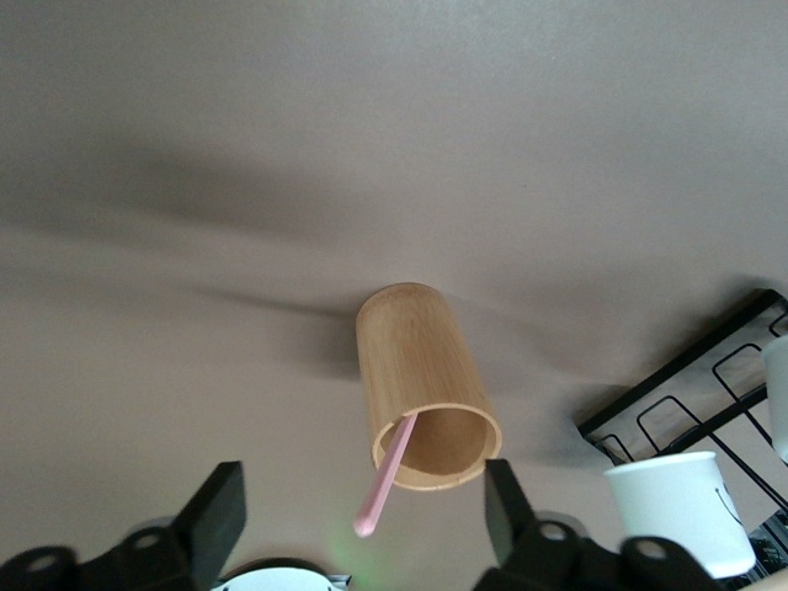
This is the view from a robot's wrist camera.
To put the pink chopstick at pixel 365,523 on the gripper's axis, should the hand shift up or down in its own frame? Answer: In the gripper frame, the vertical direction toward the pink chopstick at pixel 365,523 is down.
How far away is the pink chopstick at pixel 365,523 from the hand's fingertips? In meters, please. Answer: About 0.032 m from the pink chopstick at pixel 365,523.
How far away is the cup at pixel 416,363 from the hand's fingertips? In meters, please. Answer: About 0.131 m from the cup at pixel 416,363.
